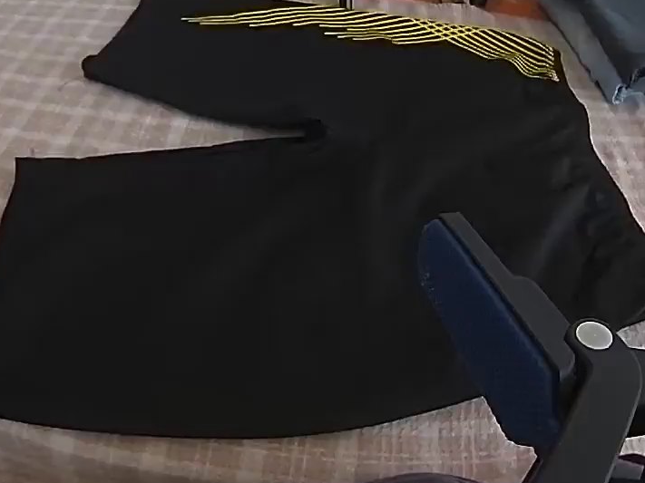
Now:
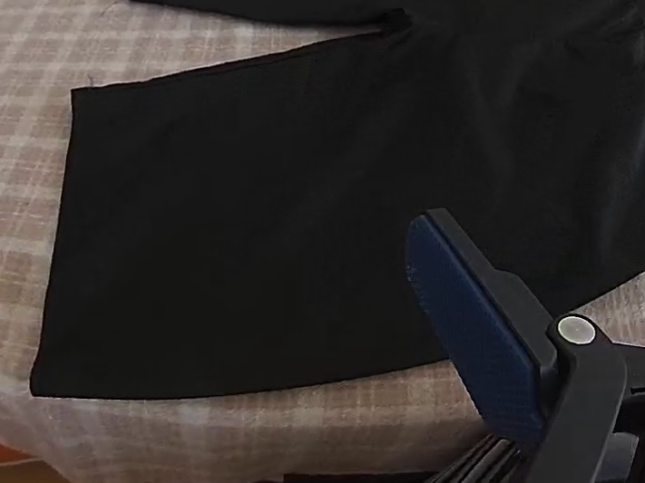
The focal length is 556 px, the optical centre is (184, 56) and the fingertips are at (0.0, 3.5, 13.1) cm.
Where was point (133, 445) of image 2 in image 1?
[18, 460]
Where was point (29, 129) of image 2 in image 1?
out of view
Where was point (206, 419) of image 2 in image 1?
[71, 448]
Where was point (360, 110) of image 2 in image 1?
[262, 209]
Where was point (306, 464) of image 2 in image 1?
out of view
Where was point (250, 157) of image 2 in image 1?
[155, 239]
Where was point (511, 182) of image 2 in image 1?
[389, 291]
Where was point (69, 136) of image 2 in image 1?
[8, 197]
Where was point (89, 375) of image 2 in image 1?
out of view
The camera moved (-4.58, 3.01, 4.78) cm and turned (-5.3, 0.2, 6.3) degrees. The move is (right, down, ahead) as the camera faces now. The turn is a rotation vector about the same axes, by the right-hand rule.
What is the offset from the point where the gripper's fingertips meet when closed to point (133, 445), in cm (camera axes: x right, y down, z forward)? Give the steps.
Match in image 1: (18, 460)
Lens distortion: too large to triangulate
Depth ≈ 21.4 cm
Right of the camera ≈ -2.4 cm
Down from the camera ≈ 18.3 cm
From the fingertips = (right, down, depth) - fingertips = (-2.4, 18.3, 21.4) - (0.0, 3.5, 13.1) = (-2.4, 14.8, 8.3) cm
Would the fingertips close on that exact spot? no
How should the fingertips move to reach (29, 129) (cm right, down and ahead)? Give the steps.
Match in image 1: out of view, so can't triangulate
Depth ≈ 35.0 cm
Right of the camera ≈ -10.1 cm
Down from the camera ≈ 4.7 cm
From the fingertips = (right, down, depth) - fingertips = (-10.1, 4.7, 35.0) - (0.0, 3.5, 13.1) = (-10.1, 1.2, 21.9) cm
Would the fingertips close on that exact spot? no
